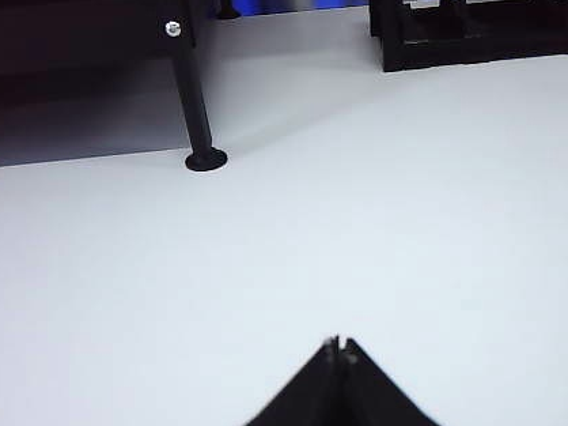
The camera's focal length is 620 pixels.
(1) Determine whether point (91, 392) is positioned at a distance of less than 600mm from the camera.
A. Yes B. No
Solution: A.
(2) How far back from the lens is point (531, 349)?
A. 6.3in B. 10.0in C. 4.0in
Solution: B.
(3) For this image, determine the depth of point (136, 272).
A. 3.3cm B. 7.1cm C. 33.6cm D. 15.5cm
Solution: C.
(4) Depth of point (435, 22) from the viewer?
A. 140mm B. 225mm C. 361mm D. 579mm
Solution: D.
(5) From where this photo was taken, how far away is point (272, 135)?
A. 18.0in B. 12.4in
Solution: A.
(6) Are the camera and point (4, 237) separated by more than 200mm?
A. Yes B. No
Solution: A.
